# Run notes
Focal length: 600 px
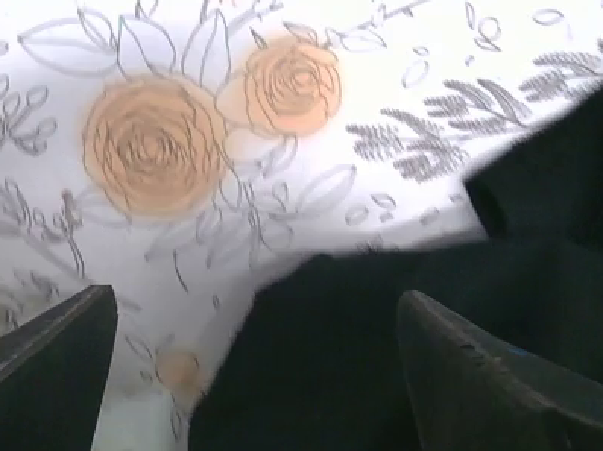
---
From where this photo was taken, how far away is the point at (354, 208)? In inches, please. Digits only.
6.7

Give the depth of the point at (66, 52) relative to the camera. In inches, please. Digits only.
6.0

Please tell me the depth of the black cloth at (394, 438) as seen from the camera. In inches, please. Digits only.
6.7

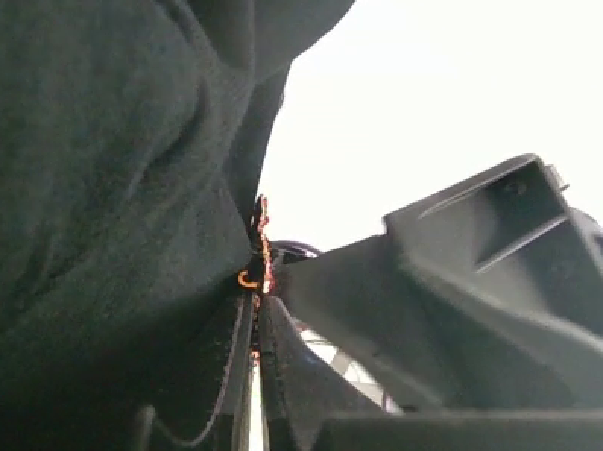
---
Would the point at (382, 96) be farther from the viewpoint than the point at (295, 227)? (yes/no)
No.

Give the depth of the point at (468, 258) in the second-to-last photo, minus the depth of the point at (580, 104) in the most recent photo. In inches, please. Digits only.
-24.6

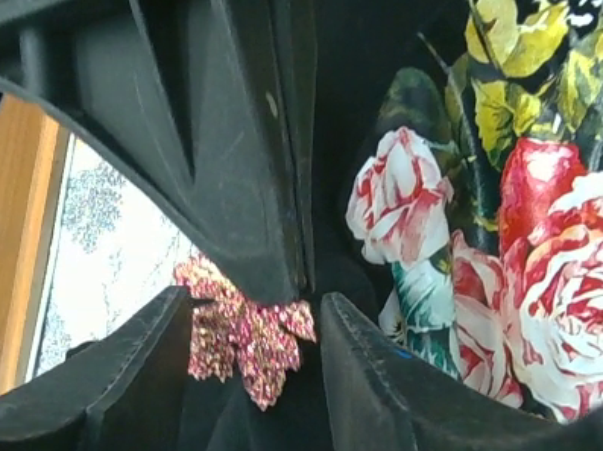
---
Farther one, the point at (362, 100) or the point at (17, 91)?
point at (362, 100)

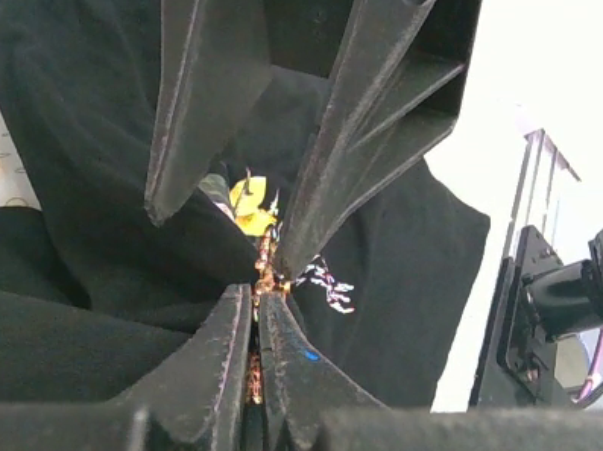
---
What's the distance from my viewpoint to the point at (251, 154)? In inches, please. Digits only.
15.6

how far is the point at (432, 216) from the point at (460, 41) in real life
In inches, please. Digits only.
13.9

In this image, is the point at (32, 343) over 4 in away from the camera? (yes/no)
Yes.

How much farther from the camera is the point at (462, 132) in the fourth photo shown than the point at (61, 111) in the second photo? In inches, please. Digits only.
21.9

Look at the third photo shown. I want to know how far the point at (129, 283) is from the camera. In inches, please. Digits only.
13.2

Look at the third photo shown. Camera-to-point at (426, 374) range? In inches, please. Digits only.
3.6

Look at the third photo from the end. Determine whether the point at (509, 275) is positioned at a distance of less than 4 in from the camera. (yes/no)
No.

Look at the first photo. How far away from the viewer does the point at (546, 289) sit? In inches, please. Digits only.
6.4

